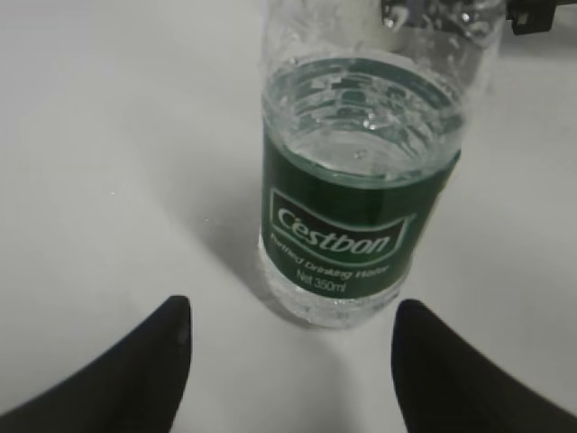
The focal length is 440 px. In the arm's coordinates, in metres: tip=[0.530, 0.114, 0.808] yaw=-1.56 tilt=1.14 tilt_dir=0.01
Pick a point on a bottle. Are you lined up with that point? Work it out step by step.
Bottle: pixel (347, 207)
Spot straight below the gripper: (295, 386)
Offset right in the picture ≈ 0.013 m
Offset up in the picture ≈ 0.018 m
Picture right, in the arm's axes = (cos(yaw), sin(yaw)) = (cos(-1.56), sin(-1.56)) = (0.011, -1.000)
Picture up, in the arm's axes = (-sin(yaw), cos(yaw)) = (1.000, 0.011)
Move = offset right * picture right + offset up * picture up = 0.013 * (0.011, -1.000) + 0.018 * (1.000, 0.011) = (0.018, -0.013) m
Goal = tip + move = (0.530, 0.114) + (0.018, -0.013) = (0.548, 0.101) m
Length of the move = sqrt(0.018^2 + (-0.013)^2) = 0.022 m
Lined up (within 0.02 m)? 0.022 >= 0.02, so no
